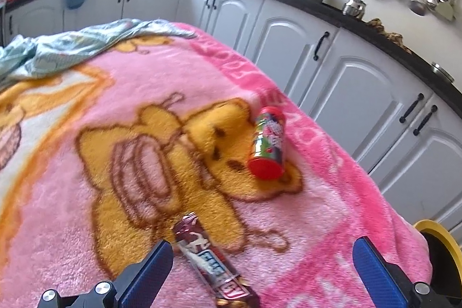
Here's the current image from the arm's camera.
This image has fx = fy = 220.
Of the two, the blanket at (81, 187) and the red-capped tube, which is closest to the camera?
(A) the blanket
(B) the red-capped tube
(A)
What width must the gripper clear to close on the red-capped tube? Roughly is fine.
3 cm.
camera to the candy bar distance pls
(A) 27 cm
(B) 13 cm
(B)
